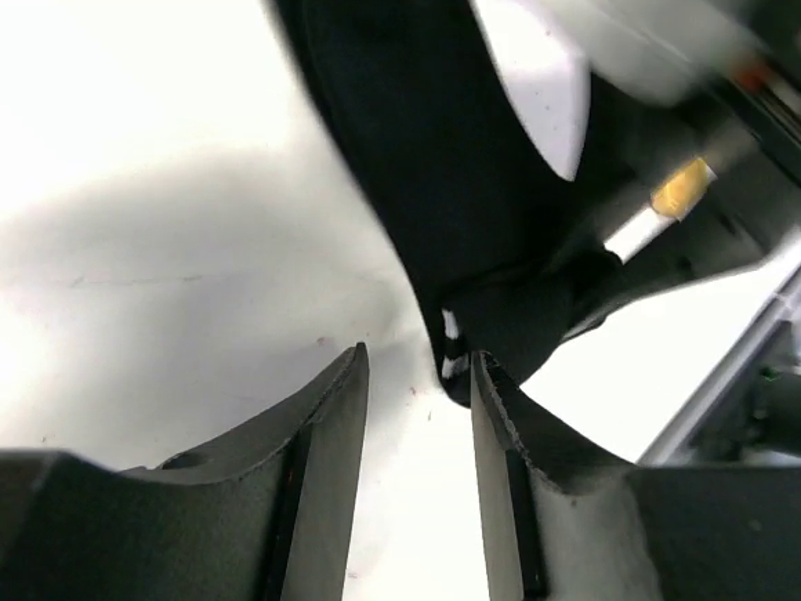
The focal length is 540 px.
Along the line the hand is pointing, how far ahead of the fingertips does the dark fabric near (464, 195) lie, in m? ~0.073 meters
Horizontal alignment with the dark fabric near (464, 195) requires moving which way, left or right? right
